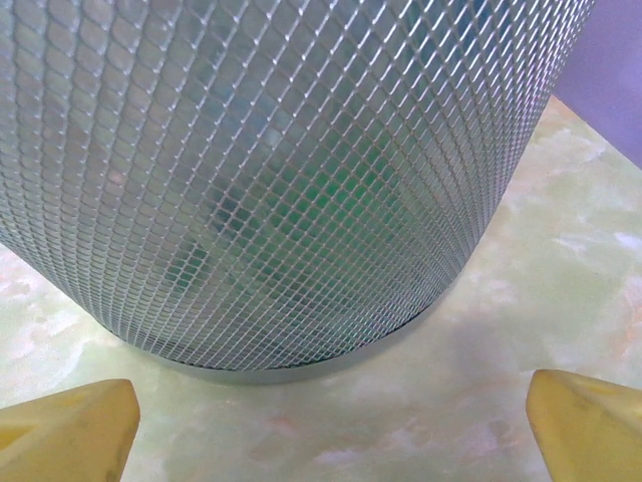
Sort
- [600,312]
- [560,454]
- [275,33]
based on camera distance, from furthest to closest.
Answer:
[600,312] > [560,454] > [275,33]

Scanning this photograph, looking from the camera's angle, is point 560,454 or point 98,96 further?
point 560,454

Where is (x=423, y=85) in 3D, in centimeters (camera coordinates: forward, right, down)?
(7.1, 1.8, -2.9)

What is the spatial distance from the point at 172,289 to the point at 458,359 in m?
0.116

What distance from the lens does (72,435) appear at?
0.237 ft

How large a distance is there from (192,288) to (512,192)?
0.187 metres

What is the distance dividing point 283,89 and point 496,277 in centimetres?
15.4

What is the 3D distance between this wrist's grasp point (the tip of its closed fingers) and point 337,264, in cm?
3.1

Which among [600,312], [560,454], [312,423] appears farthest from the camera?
[600,312]

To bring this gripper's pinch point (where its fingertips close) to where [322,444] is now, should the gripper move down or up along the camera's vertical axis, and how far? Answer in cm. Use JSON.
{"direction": "down", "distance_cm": 3.7}

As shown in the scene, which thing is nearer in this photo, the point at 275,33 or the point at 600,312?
the point at 275,33

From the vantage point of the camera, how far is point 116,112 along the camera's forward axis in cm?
6.3

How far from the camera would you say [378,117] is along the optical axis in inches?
2.83

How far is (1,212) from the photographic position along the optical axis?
8.6 cm

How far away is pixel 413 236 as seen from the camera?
105mm

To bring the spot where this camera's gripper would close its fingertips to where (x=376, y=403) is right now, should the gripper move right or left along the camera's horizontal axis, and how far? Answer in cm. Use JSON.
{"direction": "right", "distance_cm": 1.8}

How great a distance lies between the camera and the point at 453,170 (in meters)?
0.094

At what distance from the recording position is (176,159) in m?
0.070

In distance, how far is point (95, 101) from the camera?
0.062 m

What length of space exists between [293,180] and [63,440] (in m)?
0.063

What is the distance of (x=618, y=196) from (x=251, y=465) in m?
0.228

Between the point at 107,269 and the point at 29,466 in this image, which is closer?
the point at 29,466

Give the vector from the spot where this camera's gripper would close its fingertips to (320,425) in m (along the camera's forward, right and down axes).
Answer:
(0.052, -0.003, 0.032)

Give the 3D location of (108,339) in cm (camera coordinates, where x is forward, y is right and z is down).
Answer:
(17.1, -9.5, 4.3)

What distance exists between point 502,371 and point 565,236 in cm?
8.6

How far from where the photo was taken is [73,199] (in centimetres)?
7.7

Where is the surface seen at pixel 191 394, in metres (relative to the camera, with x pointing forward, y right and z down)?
(0.154, -0.053, 0.060)
